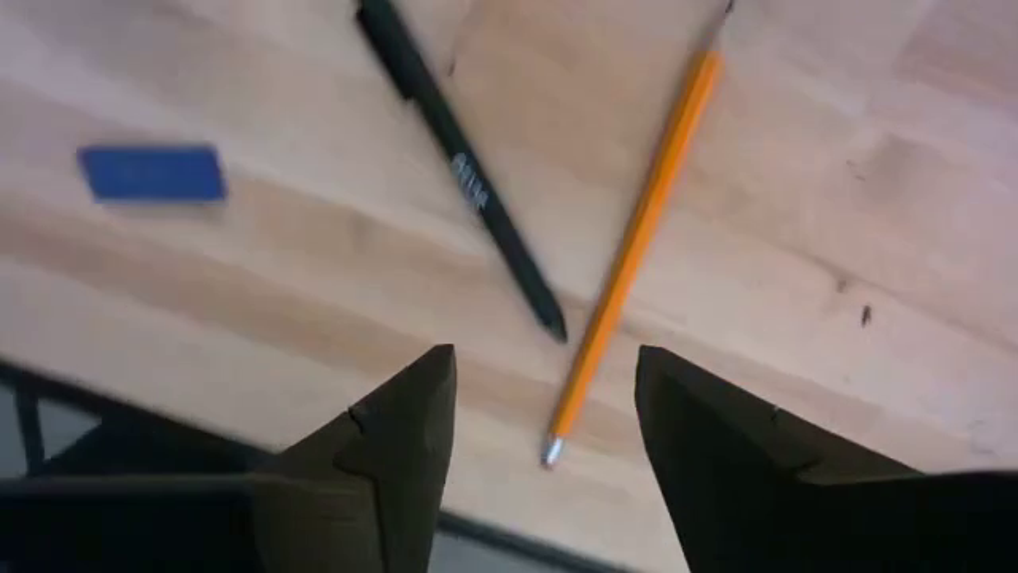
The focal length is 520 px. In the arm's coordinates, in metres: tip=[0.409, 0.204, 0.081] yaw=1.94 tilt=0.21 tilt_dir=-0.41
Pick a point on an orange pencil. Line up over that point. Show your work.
Orange pencil: at (638, 239)
Where the gripper would land: (573, 216)
Error right in the image ≈ 0.022 m
Error up in the image ≈ -0.006 m
Image right, in the arm's axes = (cos(yaw), sin(yaw)) = (cos(1.94), sin(1.94)) = (-0.361, 0.933)
Image up, in the arm's axes = (-sin(yaw), cos(yaw)) = (-0.933, -0.361)
Move = error right × image right + error up × image up = 0.022 × (-0.361, 0.933) + (-0.006) × (-0.933, -0.361) = (-0.002, 0.023) m
Target = tip + move = (0.409, 0.204) + (-0.002, 0.023) = (0.407, 0.227) m
Length of the move = √((-0.002)² + 0.023²) = 0.023 m
Lined up to begin with (within 0.02 m)? 0.023 ≥ 0.02, so no
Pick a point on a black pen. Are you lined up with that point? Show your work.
Black pen: at (462, 175)
Where the gripper would land: (573, 216)
Error right in the image ≈ -0.038 m
Error up in the image ≈ 0.016 m
Image right, in the arm's axes = (cos(yaw), sin(yaw)) = (cos(1.94), sin(1.94)) = (-0.361, 0.933)
Image up, in the arm's axes = (-sin(yaw), cos(yaw)) = (-0.933, -0.361)
Move = error right × image right + error up × image up = -0.038 × (-0.361, 0.933) + 0.016 × (-0.933, -0.361) = (-0.001, -0.041) m
Target = tip + move = (0.409, 0.204) + (-0.001, -0.041) = (0.408, 0.163) m
Length of the move = √((-0.001)² + (-0.041)²) = 0.041 m
Lined up (within 0.02 m)? 0.041 ≥ 0.02, so no
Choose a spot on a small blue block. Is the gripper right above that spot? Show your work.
Small blue block: at (151, 172)
Where the gripper would land: (573, 216)
Error right in the image ≈ -0.158 m
Error up in the image ≈ 0.010 m
Image right, in the arm's axes = (cos(yaw), sin(yaw)) = (cos(1.94), sin(1.94)) = (-0.361, 0.933)
Image up, in the arm's axes = (-sin(yaw), cos(yaw)) = (-0.933, -0.361)
Move = error right × image right + error up × image up = -0.158 × (-0.361, 0.933) + 0.010 × (-0.933, -0.361) = (0.048, -0.151) m
Target = tip + move = (0.409, 0.204) + (0.048, -0.151) = (0.457, 0.053) m
Length of the move = √(0.048² + (-0.151)²) = 0.158 m
Lined up (within 0.02 m)? 0.158 ≥ 0.02, so no
